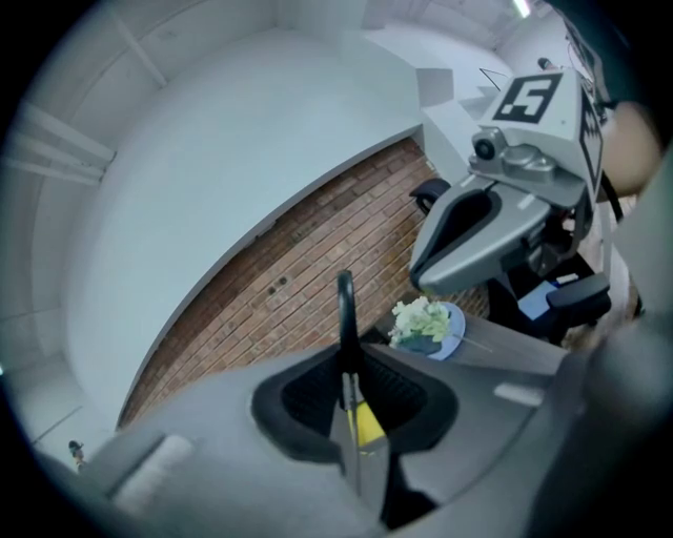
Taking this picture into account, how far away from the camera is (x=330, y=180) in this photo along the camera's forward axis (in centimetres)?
71.7

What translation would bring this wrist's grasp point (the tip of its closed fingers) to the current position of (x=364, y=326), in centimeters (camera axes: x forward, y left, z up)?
(66.7, -11.0, -24.8)

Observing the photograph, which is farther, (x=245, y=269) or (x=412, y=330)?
(x=245, y=269)

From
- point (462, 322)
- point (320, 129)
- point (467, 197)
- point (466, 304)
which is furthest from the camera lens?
point (466, 304)

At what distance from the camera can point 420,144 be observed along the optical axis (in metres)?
0.75

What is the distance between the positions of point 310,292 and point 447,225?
0.68 metres

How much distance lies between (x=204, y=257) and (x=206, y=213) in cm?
18.3

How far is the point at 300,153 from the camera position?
21.97 inches

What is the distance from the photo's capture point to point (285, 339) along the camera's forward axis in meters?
0.73

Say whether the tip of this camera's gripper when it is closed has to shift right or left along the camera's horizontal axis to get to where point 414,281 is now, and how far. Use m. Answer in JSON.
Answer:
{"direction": "right", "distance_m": 0.048}

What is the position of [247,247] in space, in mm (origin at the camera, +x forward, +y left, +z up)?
(683, 441, 94)

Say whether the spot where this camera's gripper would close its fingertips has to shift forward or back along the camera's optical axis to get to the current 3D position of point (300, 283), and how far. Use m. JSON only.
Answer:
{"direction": "forward", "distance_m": 0.617}

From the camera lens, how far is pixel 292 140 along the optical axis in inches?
21.61

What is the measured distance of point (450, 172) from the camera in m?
0.72

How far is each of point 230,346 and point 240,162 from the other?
0.89m

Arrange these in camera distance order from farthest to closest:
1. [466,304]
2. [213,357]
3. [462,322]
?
[466,304] > [213,357] > [462,322]

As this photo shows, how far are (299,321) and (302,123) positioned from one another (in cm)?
91.8

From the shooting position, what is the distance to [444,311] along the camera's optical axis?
0.44 m

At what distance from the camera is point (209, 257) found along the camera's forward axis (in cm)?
53.4

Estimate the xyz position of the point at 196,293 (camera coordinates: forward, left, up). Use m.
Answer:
(0.598, 0.692, -0.126)

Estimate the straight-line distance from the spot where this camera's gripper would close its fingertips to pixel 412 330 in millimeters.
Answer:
480

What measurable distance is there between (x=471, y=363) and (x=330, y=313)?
1.946 ft

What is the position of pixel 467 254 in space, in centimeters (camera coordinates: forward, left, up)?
(8.6, -8.1, 0.8)

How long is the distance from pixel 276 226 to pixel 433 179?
2.414 ft

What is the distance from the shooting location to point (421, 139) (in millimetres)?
713

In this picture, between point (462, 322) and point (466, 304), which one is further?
point (466, 304)

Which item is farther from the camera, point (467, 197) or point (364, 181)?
point (364, 181)
